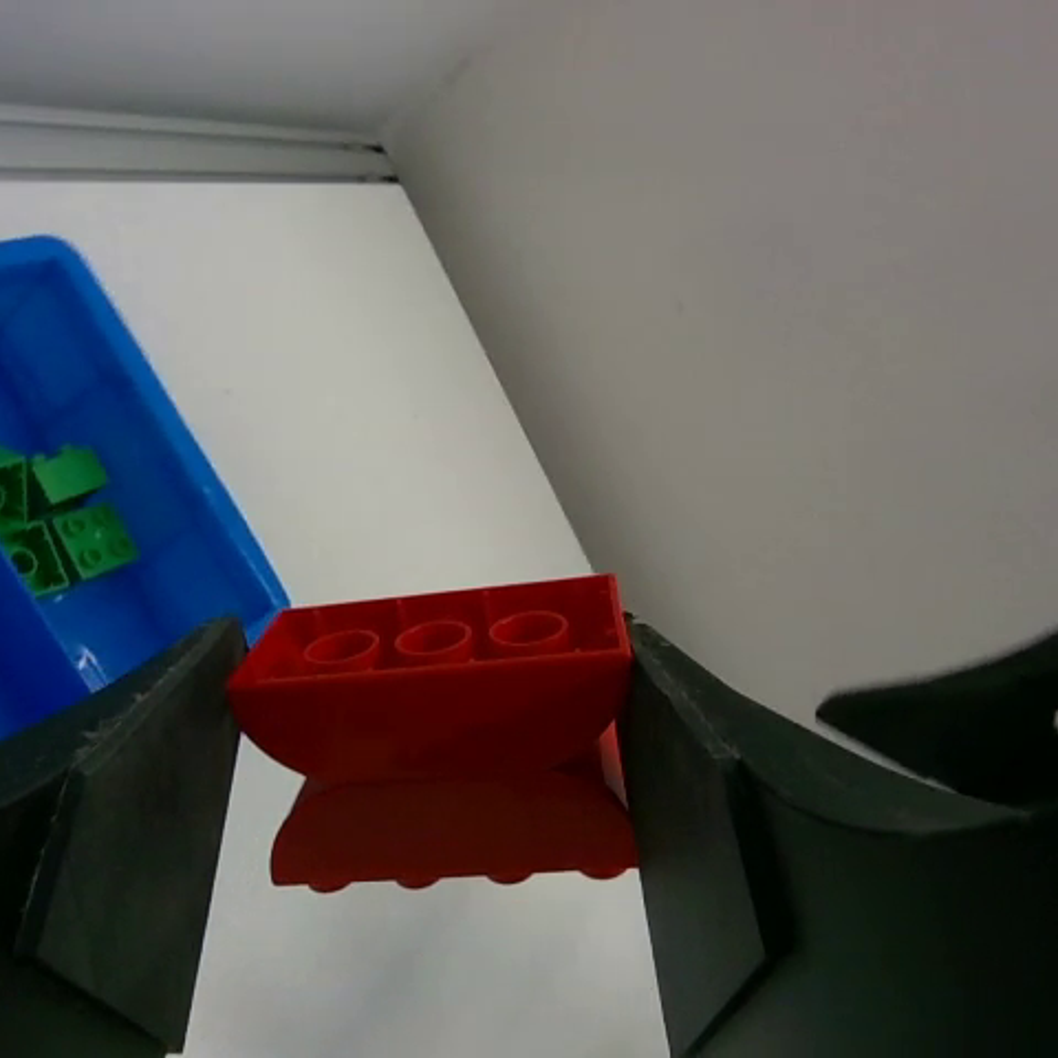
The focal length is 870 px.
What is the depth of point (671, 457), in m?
0.748
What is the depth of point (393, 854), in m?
0.139
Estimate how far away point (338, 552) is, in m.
0.545
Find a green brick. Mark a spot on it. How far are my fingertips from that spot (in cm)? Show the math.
Where the fingertips would meet: at (427, 637), depth ≈ 14.9 cm
Green brick: at (93, 538), depth ≈ 40.3 cm
Forward = object depth − fingertip depth = 40.3 − 14.9 = 25.4 cm
Right of the fingertips ≈ -16.8 cm
Down from the fingertips ≈ -1.4 cm
Total distance = √(forward² + right² + down²) = √(25.4² + (-16.8)² + (-1.4)²) = 30.5 cm
